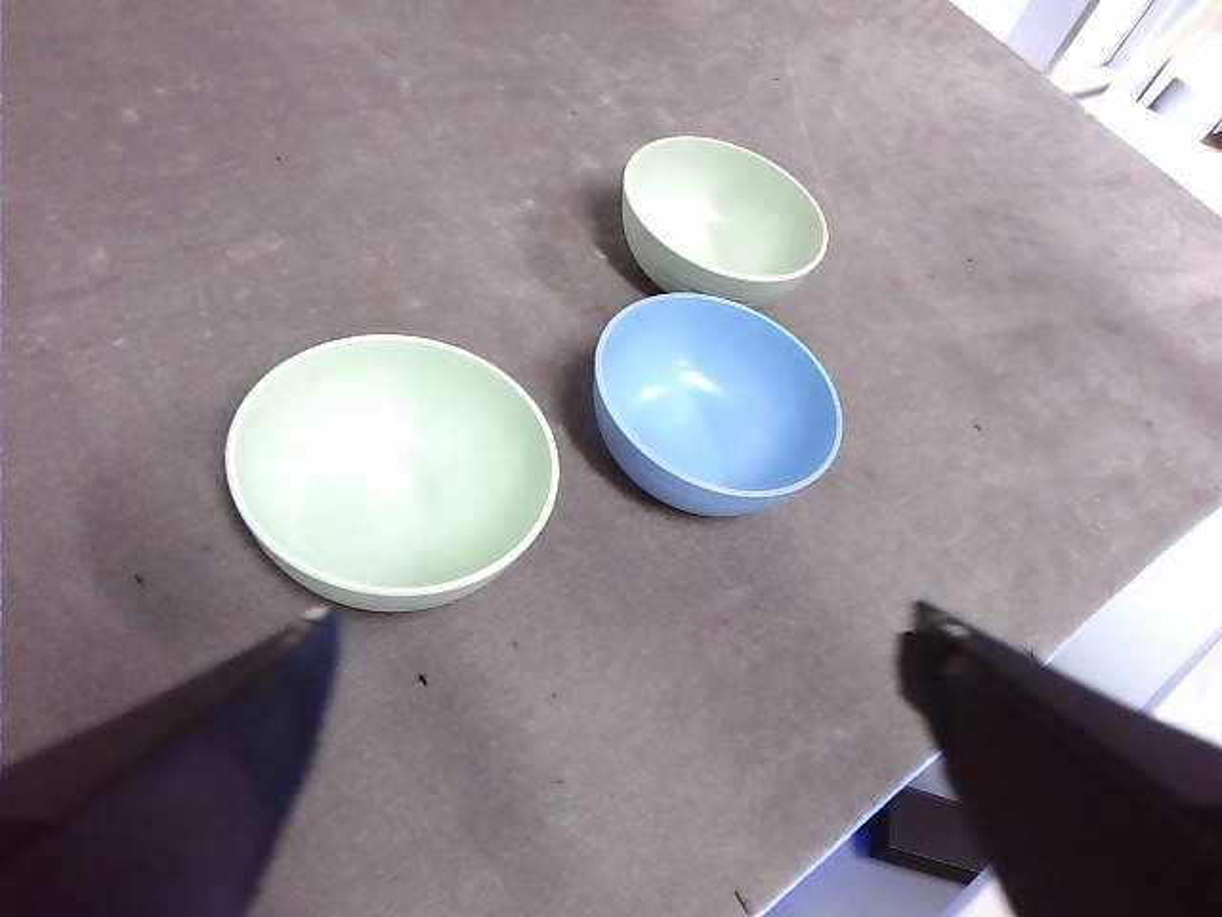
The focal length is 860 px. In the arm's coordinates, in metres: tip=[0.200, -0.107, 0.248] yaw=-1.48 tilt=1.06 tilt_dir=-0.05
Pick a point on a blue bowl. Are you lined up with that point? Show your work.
Blue bowl: pixel (715, 402)
Where the gripper would land, going straight down: below the image
Error right in the image: about 0.113 m
Error up in the image: about 0.286 m
Image right, in the arm's axes = (cos(yaw), sin(yaw)) = (cos(-1.48), sin(-1.48)) = (0.091, -0.996)
Image up, in the arm's axes = (-sin(yaw), cos(yaw)) = (0.996, 0.091)
Move = error right * image right + error up * image up = 0.113 * (0.091, -0.996) + 0.286 * (0.996, 0.091) = (0.295, -0.087) m
Goal = tip + move = (0.200, -0.107) + (0.295, -0.087) = (0.495, -0.194) m
Length of the move = sqrt(0.295^2 + (-0.087)^2) = 0.308 m
Lined up (within 0.02 m)? 0.308 >= 0.02, so no
